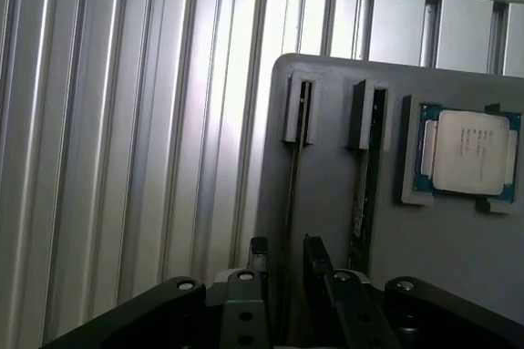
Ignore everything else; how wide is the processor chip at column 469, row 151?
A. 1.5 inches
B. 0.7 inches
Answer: A. 1.5 inches
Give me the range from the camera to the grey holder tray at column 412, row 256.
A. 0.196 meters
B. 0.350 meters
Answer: A. 0.196 meters
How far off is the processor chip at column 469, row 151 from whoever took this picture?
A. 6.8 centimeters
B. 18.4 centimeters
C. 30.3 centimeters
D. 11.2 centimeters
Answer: B. 18.4 centimeters
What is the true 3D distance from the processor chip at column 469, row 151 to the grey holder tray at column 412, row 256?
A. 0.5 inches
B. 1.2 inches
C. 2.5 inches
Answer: C. 2.5 inches
